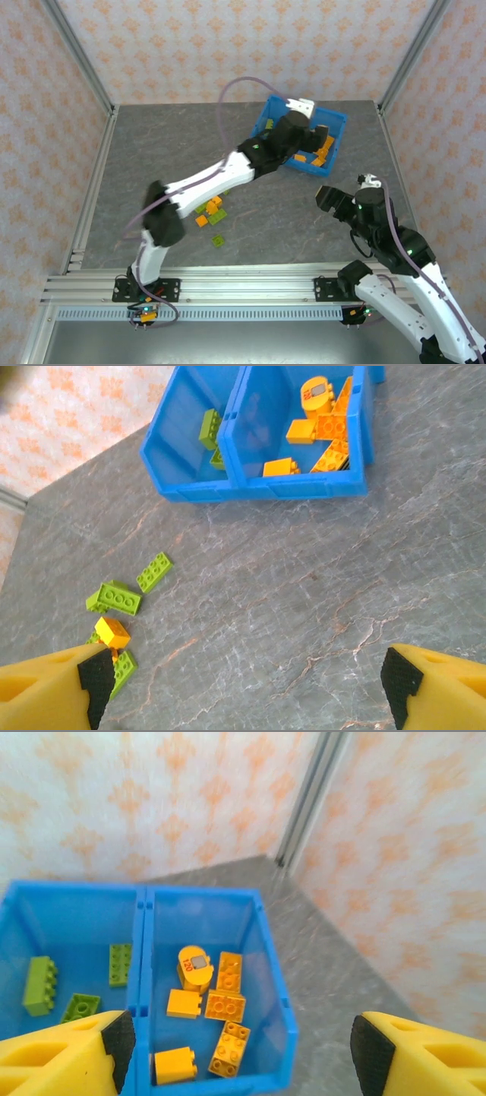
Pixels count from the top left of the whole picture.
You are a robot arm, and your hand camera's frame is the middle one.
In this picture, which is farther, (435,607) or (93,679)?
(435,607)

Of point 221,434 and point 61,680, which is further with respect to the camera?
point 221,434

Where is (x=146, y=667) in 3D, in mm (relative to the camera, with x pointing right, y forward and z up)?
(-139, 413, -172)

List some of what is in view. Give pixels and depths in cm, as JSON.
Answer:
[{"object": "worktop", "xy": [304, 593], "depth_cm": 34.6}]

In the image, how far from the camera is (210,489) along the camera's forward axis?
0.408m

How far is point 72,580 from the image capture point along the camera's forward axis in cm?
58.0

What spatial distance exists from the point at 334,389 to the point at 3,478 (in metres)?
0.879

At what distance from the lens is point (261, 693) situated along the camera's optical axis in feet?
1.070

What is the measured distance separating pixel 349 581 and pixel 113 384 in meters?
0.605

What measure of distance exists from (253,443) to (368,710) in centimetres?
32.6

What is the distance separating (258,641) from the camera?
0.351 meters

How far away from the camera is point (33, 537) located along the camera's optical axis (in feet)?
2.410

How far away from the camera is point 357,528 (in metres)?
0.346

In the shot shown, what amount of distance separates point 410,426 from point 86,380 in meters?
0.604

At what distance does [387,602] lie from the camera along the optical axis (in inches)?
11.85

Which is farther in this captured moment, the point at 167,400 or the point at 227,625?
the point at 167,400

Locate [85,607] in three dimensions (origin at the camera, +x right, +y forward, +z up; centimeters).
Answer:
(-28.9, 53.0, -11.0)

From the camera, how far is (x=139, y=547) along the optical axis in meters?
0.522
